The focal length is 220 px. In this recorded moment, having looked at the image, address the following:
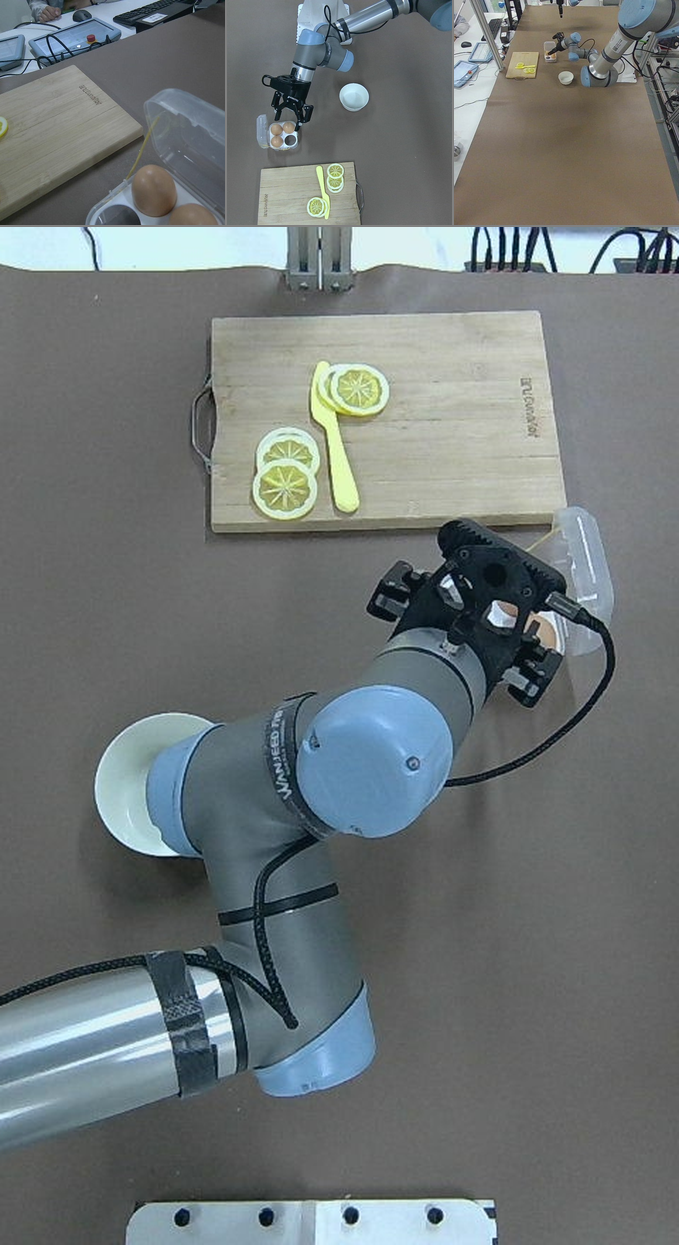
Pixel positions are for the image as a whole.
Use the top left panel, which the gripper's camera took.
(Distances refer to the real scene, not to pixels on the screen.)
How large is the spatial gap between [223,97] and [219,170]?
18.5 centimetres

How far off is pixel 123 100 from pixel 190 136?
186 mm

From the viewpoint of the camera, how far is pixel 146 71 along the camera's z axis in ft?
1.425

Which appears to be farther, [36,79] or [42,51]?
[42,51]

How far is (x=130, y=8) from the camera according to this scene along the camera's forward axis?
3.437 feet

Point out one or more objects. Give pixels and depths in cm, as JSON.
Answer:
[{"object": "lid", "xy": [210, 154], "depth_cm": 19.8}]

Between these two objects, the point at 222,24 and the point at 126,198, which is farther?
the point at 222,24

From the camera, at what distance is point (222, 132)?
12.5cm

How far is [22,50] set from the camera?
0.794 meters

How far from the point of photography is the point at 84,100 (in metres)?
0.365

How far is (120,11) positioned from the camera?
40.58 inches

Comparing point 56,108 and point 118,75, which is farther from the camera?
point 118,75

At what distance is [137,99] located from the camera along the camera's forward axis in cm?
37.5

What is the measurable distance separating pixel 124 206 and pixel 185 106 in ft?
0.397

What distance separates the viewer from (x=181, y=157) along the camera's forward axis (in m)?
0.217

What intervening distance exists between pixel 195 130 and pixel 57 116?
0.218 m

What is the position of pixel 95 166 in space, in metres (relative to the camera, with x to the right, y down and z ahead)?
(-0.021, 0.070, 0.284)

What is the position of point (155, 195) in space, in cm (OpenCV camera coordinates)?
(3.8, 7.3, 19.0)
